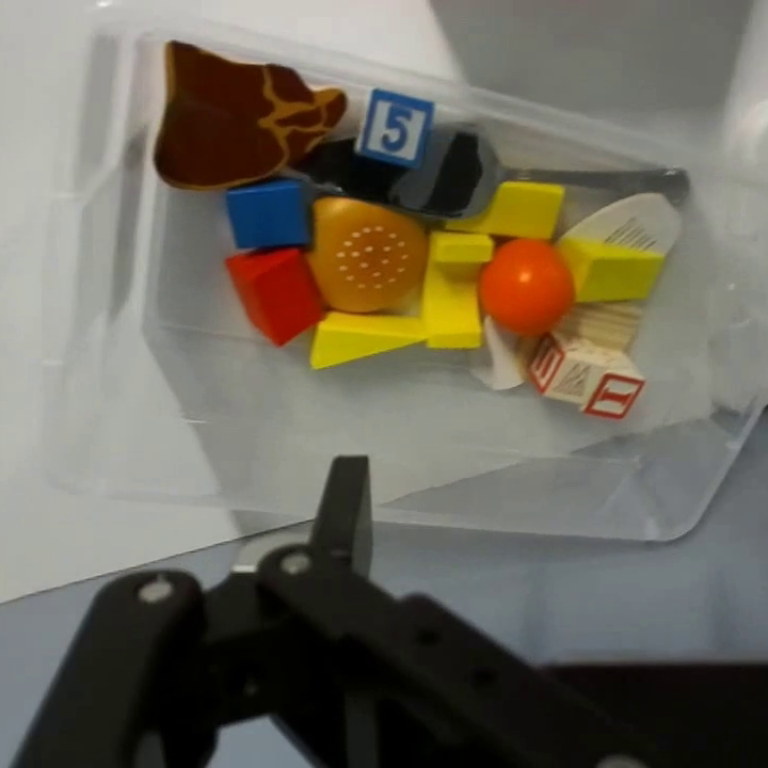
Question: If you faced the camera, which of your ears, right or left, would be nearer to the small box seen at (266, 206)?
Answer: right

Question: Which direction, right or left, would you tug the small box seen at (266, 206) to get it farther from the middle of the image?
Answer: left

